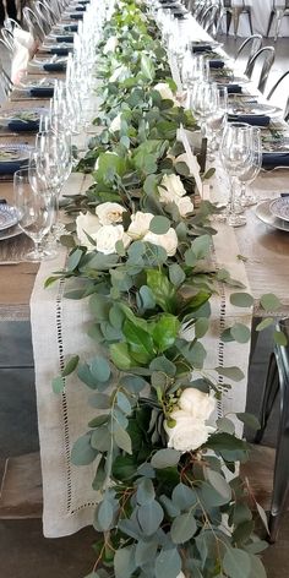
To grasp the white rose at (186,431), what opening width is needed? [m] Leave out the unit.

0.07

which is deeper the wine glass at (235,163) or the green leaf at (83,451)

wine glass

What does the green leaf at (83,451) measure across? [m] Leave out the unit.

0.05

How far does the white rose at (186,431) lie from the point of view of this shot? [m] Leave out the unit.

1.66

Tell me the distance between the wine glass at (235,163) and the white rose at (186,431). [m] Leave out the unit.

0.70

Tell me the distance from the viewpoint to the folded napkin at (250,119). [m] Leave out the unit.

2.88

